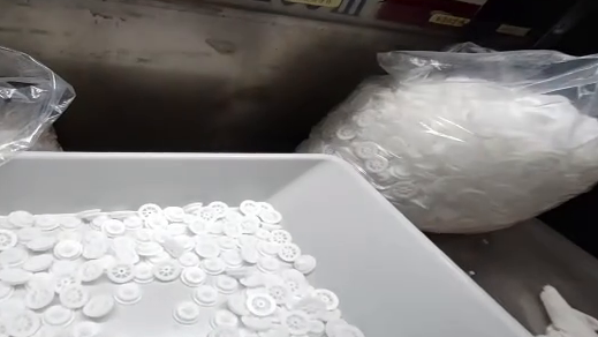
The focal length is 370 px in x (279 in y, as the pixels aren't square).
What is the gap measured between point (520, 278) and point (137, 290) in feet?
1.68

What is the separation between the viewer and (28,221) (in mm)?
323

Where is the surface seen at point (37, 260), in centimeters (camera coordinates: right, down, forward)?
(-24.5, 11.7, 29.5)

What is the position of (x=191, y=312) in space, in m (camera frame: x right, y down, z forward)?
(-0.096, 0.176, 0.319)

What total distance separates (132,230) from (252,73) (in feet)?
1.11

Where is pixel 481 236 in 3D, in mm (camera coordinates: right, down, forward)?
(250, 133, 624)

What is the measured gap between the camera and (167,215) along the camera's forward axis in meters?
0.41

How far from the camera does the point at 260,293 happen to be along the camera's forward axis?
1.194 feet

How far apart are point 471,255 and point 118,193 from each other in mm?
494

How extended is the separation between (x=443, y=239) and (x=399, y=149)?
0.21 metres

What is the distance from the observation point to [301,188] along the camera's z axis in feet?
1.57

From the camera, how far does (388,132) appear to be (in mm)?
469

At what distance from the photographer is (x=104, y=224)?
363 millimetres

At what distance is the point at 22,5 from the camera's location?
1.094ft

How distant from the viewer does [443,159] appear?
0.44m

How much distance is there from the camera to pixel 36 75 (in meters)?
0.26

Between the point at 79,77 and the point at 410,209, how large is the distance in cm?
46.3

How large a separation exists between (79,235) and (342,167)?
312mm
